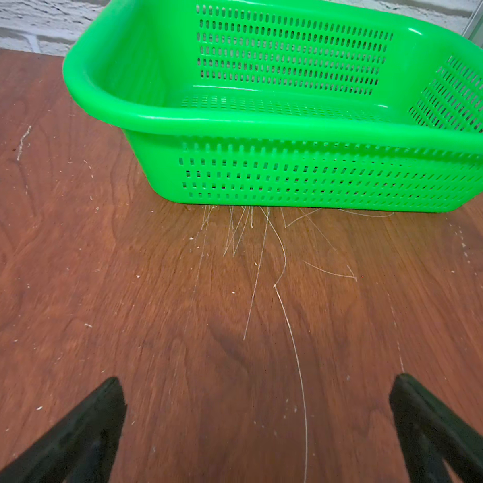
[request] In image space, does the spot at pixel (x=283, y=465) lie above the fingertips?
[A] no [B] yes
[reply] [A]
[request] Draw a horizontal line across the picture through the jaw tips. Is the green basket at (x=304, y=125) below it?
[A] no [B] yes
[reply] [A]
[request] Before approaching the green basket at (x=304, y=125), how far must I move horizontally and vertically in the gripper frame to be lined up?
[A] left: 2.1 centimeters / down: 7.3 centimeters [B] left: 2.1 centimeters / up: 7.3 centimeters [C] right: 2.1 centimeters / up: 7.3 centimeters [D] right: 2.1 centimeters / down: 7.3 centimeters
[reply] [C]
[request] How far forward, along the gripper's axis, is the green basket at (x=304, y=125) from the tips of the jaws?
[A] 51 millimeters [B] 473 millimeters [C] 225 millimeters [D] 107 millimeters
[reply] [D]
